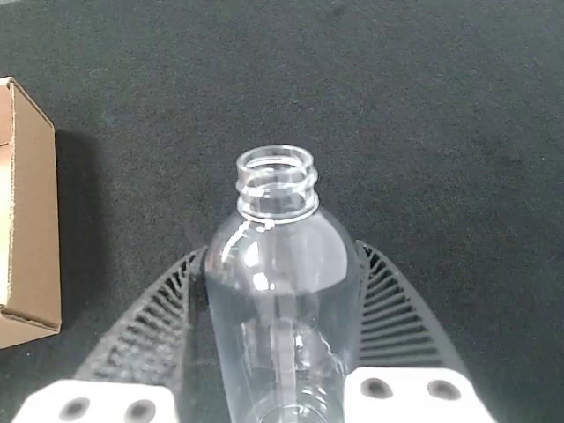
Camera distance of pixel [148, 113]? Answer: 30.0 centimetres
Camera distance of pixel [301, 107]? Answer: 28.9 centimetres
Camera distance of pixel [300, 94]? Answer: 29.4 centimetres
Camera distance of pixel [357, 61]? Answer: 30.3 centimetres
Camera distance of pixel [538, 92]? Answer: 27.4 centimetres
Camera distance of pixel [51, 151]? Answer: 28.0 centimetres
